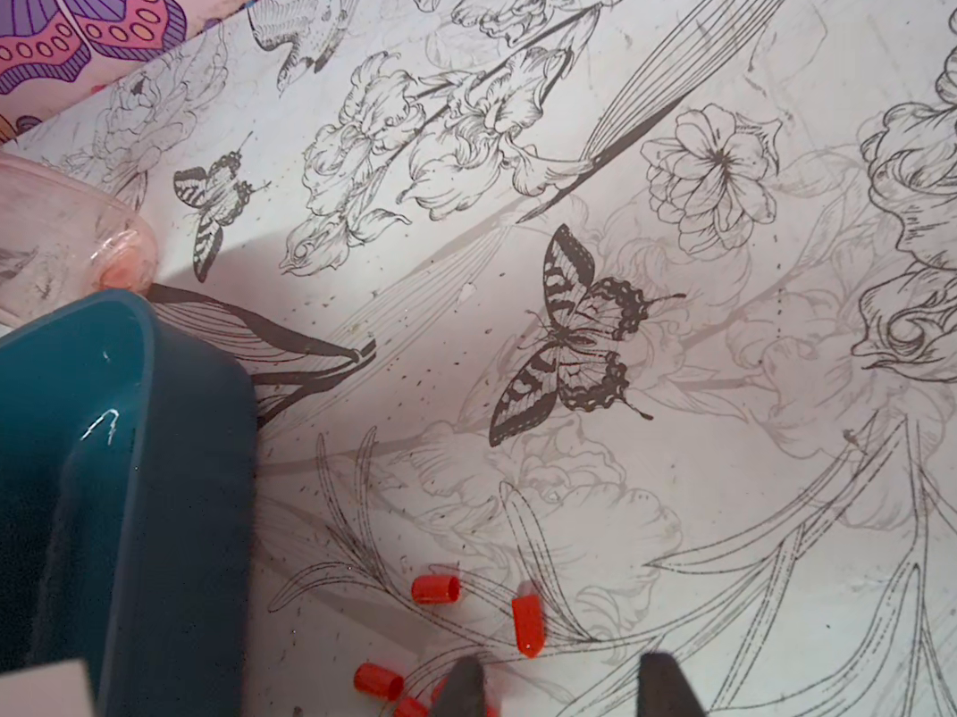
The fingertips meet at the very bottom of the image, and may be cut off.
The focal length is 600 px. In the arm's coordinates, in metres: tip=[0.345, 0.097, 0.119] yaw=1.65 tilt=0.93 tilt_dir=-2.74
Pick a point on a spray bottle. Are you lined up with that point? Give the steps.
Spray bottle: pixel (7, 237)
Going straight down, the gripper lands at: (701, 658)
Gap right in the image ≈ -0.334 m
Gap up in the image ≈ 0.182 m
Image right, in the arm's axes = (cos(yaw), sin(yaw)) = (cos(1.65), sin(1.65)) = (-0.079, 0.997)
Image up, in the arm's axes = (-sin(yaw), cos(yaw)) = (-0.997, -0.079)
Move = gap right · image right + gap up · image up = -0.334 · (-0.079, 0.997) + 0.182 · (-0.997, -0.079) = (-0.155, -0.347) m
Target = tip + move = (0.345, 0.097) + (-0.155, -0.347) = (0.190, -0.250) m
Length of the move = √((-0.155)² + (-0.347)²) = 0.380 m
Lined up (within 0.02 m)? 0.380 ≥ 0.02, so no
